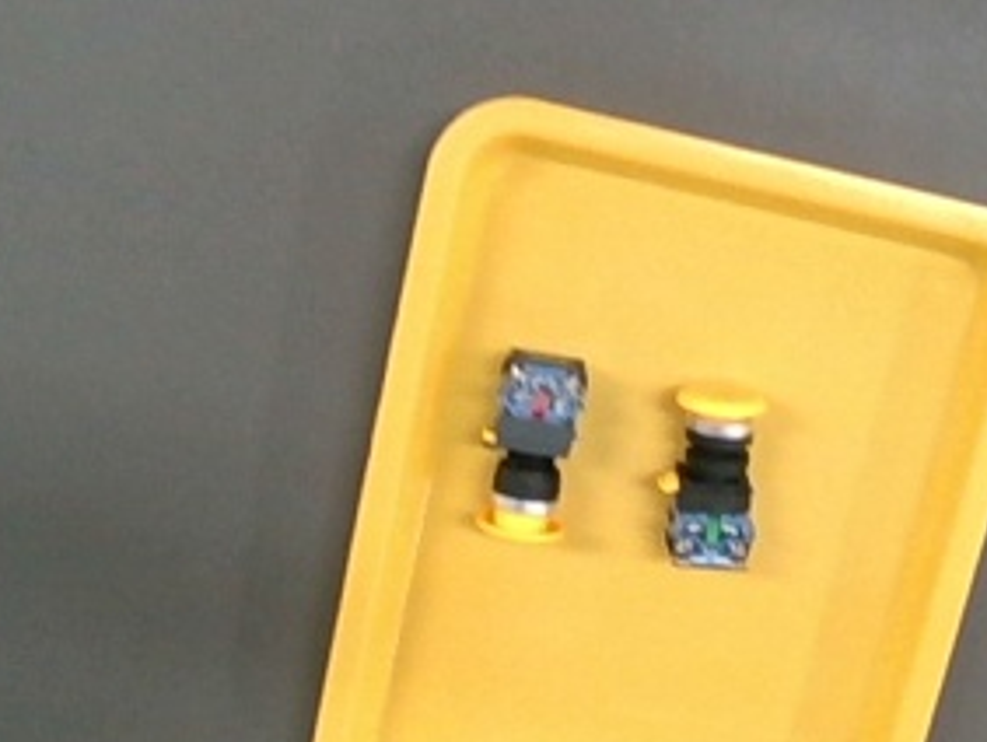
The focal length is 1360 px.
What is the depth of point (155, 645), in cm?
61.4
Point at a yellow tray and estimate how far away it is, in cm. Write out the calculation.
Position in the image: (596, 712)
Edge pixels: (373, 451), (967, 583)
Size in the image = sqrt((967 - 373)^2 + (583 - 451)^2) = 608 px
Real size: about 26.2 cm
Depth = focal length * real size / size in the image = 1360 * 26.2 / 608 = 58.6 cm
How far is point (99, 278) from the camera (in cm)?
58.2
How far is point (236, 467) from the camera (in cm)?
60.0
